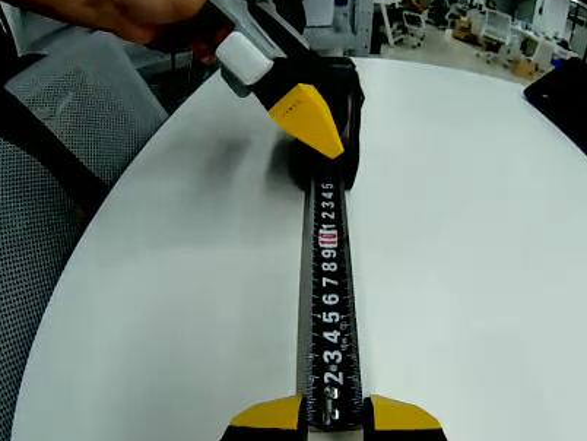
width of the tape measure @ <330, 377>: 23 mm
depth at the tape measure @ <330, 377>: 115 mm
